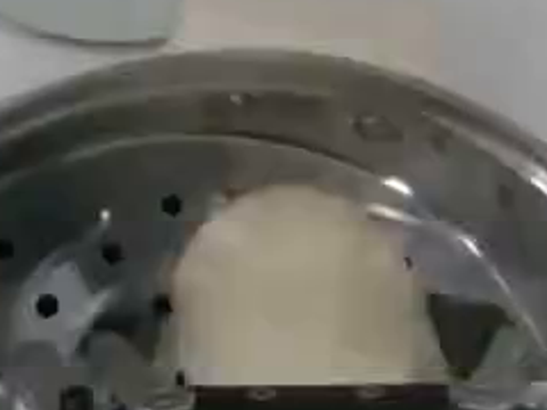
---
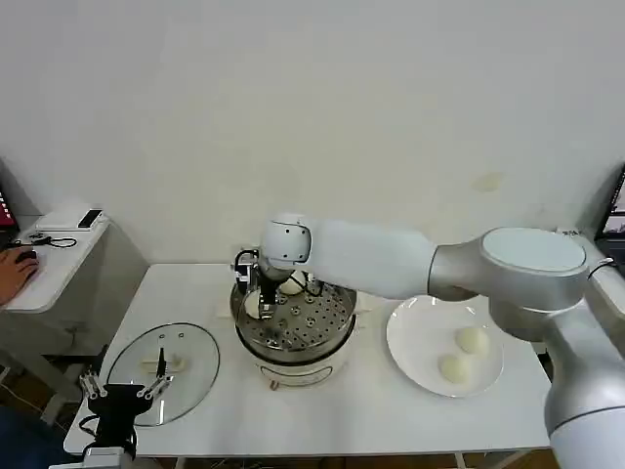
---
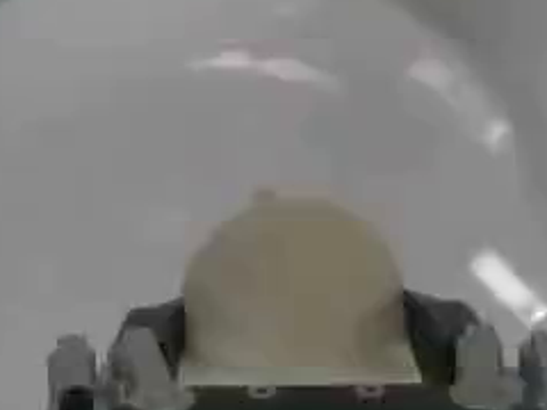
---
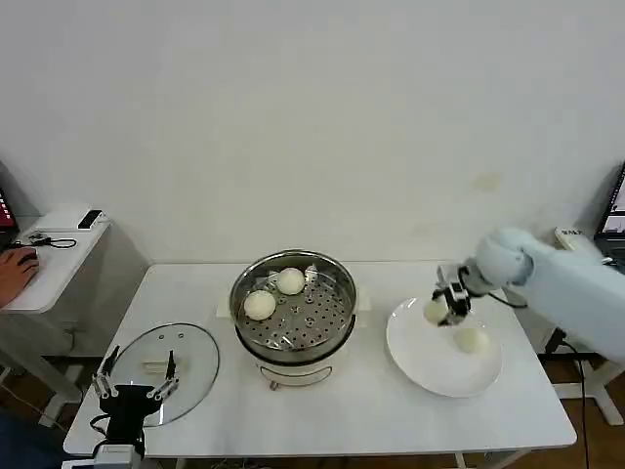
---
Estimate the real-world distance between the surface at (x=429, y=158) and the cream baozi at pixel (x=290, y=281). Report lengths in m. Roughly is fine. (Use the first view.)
0.06 metres.
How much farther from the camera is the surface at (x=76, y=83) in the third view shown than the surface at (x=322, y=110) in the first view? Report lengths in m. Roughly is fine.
0.09 metres.
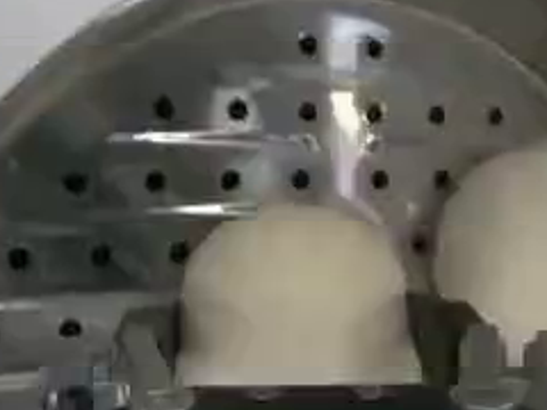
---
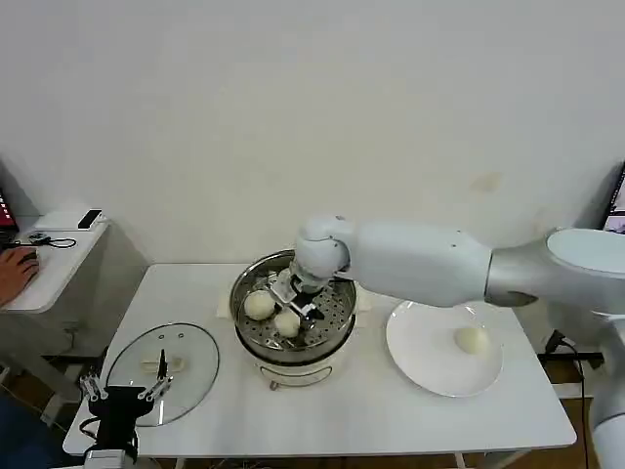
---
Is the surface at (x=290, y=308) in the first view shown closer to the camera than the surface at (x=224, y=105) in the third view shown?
Yes.
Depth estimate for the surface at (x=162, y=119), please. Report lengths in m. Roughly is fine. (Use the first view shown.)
0.22 metres.
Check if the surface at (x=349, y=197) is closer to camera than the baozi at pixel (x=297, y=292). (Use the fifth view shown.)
No.
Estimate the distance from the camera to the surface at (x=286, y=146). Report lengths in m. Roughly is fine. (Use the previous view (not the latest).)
0.25 metres.
